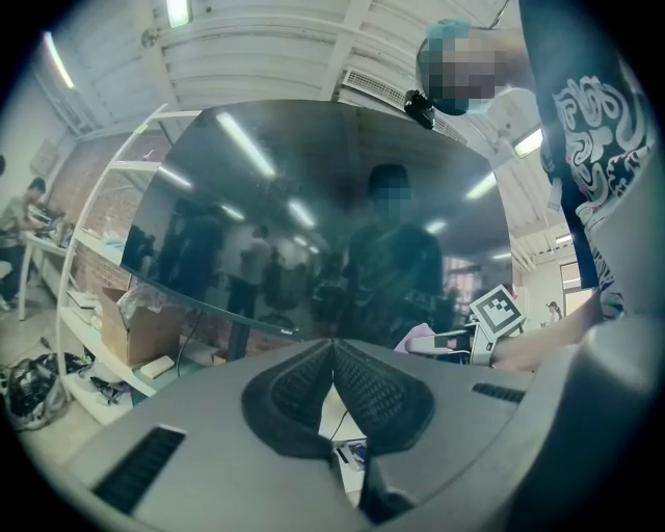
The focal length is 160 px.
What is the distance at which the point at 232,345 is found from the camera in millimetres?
392

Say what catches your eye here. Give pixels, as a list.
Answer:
- TV screen (311, 208)
- cloth (417, 331)

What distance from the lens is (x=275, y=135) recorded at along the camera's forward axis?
1.303 ft

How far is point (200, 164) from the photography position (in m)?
0.355

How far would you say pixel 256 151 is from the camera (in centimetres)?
38.5

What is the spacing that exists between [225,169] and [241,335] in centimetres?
49.4

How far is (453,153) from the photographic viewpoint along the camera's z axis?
42.2 centimetres

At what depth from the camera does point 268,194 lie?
1.287 feet

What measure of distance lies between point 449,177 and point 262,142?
61.7 centimetres

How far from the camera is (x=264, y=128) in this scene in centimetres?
38.9

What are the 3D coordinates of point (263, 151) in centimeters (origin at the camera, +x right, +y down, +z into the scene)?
(-20.9, -34.2, 38.9)

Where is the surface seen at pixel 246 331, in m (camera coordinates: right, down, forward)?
(-0.260, 0.207, 0.417)

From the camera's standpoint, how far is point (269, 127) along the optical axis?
392 millimetres
